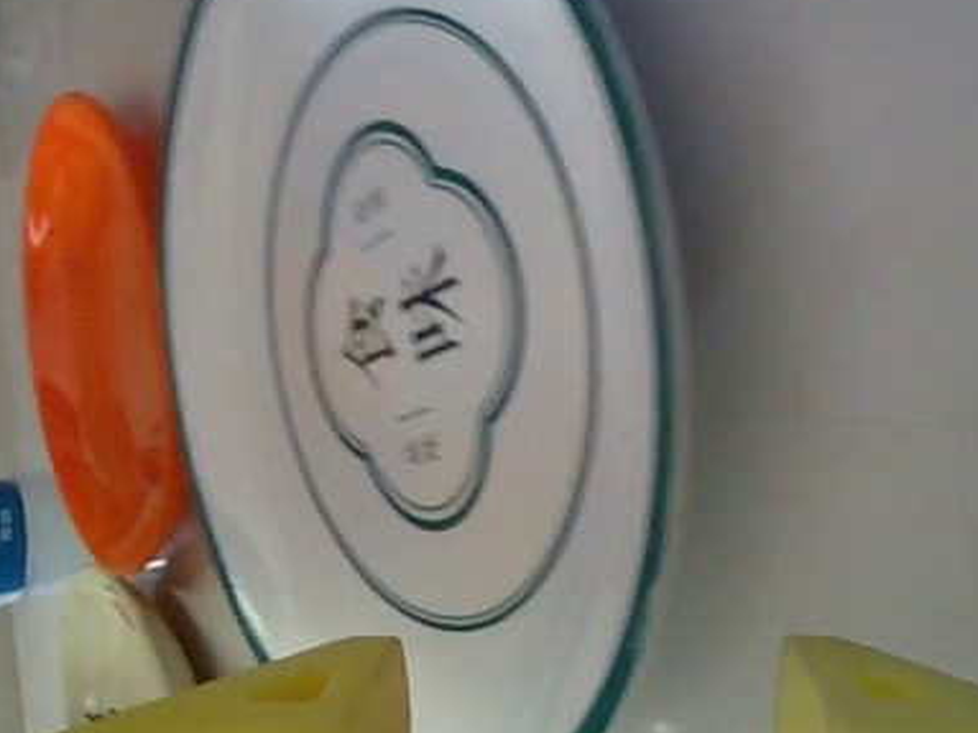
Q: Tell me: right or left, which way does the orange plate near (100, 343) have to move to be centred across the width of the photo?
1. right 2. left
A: 1.
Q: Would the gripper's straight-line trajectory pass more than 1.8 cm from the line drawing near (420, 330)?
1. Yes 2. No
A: 1.
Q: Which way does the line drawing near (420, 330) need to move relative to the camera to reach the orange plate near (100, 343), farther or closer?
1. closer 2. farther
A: 2.
